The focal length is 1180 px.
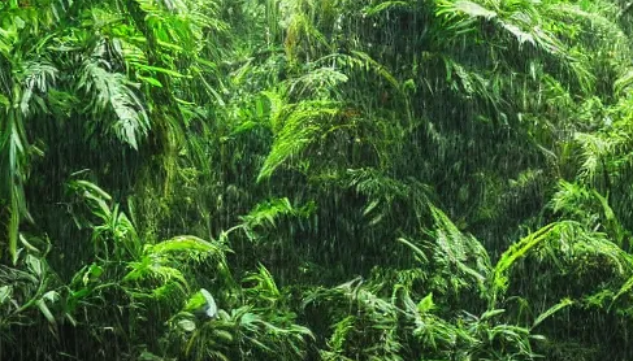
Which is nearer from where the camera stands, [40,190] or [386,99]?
[40,190]

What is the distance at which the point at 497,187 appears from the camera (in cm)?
1198

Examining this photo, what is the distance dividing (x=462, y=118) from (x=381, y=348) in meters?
2.78

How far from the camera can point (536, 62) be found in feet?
37.5

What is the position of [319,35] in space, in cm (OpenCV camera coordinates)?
(3, -143, 1177)

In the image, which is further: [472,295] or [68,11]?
[472,295]

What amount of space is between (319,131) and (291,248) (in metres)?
1.27

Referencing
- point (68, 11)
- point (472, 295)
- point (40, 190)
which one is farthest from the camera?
point (472, 295)

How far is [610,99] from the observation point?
44.2 feet

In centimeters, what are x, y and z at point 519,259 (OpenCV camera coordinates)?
(190, 74, 1092)

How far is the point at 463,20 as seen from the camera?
11.0 meters

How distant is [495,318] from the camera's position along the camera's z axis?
10656mm

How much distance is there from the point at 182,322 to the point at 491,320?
2.83m

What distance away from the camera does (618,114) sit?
12032mm

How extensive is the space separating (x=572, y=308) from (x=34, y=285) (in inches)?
195

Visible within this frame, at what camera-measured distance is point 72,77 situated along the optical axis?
8310 mm

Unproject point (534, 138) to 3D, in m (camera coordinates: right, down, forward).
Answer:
(2.24, -0.44, 11.96)

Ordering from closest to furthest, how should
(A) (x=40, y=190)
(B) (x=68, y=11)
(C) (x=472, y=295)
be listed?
(B) (x=68, y=11) → (A) (x=40, y=190) → (C) (x=472, y=295)

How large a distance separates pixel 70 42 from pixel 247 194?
4249 millimetres

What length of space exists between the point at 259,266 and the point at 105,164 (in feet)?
9.69

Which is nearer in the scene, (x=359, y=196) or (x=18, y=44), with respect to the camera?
(x=18, y=44)

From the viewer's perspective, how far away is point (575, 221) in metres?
11.2

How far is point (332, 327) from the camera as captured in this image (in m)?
11.0
